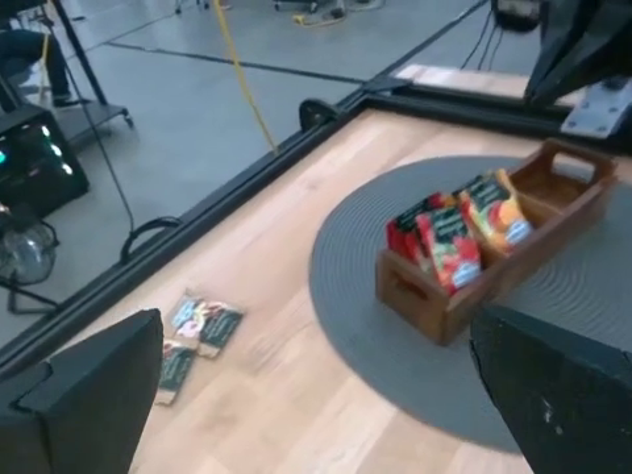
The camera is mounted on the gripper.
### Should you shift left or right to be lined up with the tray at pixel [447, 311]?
right

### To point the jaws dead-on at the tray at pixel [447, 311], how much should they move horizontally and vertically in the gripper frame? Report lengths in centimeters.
12.3cm to the right, 10.7cm down

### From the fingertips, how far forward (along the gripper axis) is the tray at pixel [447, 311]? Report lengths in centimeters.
19.3cm

